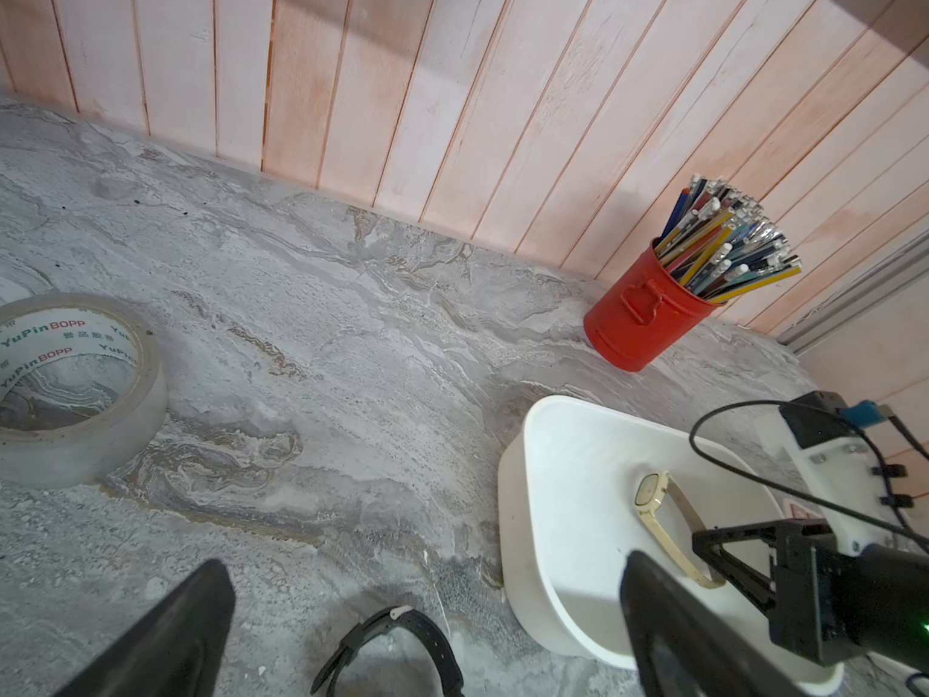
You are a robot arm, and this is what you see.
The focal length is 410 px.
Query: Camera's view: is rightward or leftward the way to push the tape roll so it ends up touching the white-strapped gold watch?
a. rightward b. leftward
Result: a
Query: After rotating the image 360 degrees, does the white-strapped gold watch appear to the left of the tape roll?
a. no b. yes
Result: a
